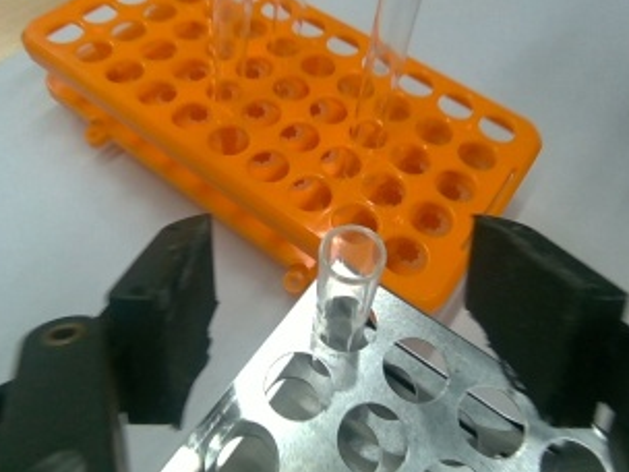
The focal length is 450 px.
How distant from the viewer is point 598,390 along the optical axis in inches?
3.02

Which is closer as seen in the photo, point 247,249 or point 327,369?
point 327,369

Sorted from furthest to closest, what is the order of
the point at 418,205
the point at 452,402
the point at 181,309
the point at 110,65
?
the point at 110,65
the point at 418,205
the point at 452,402
the point at 181,309

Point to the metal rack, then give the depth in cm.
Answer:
(394, 406), 12.1 cm

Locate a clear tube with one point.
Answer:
(348, 286)

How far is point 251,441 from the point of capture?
0.113 meters

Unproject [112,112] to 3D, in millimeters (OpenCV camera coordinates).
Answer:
(-96, -59, 210)

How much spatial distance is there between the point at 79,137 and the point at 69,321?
21.6 centimetres

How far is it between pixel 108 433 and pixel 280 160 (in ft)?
0.513

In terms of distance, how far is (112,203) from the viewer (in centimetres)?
23.0

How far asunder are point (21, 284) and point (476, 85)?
11.50 inches

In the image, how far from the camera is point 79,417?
51mm

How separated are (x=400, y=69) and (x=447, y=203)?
0.190ft

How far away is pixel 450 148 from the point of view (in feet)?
0.673

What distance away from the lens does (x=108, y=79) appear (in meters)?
0.212

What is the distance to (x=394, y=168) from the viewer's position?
0.642ft

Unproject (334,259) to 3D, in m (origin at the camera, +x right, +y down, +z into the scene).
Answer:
(0.004, 0.005, 0.103)

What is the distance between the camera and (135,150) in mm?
225

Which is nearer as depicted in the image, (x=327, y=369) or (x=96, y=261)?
(x=327, y=369)
